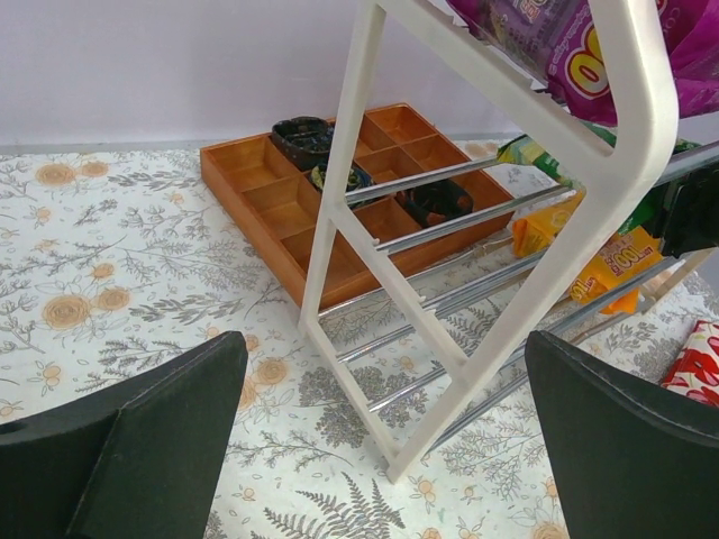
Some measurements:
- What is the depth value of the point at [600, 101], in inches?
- 7.3 inches
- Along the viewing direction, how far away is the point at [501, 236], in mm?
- 673 millimeters
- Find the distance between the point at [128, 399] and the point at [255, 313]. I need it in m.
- 0.437 meters
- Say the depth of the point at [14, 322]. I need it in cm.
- 46.5 centimeters
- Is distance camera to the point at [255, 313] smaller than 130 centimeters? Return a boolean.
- true
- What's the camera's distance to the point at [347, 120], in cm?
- 31.8 centimeters
